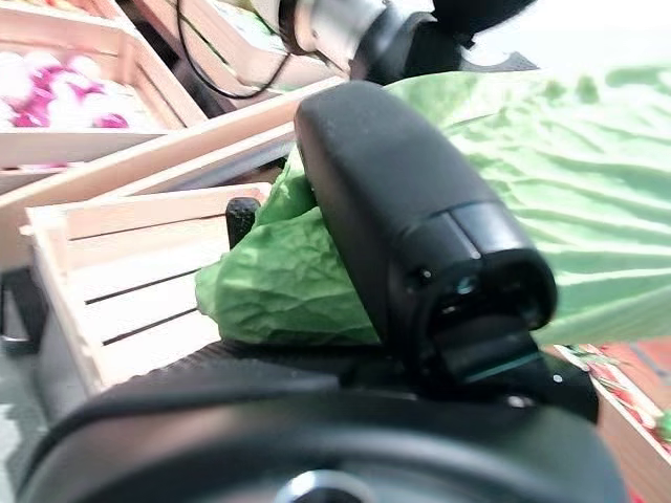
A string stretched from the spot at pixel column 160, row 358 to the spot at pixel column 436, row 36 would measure 0.512 metres.
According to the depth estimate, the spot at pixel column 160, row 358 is 0.470 metres from the camera.
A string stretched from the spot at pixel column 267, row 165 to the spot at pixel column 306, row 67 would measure 0.237 metres.
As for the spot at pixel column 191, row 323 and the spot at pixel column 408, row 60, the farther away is the spot at pixel column 191, row 323.
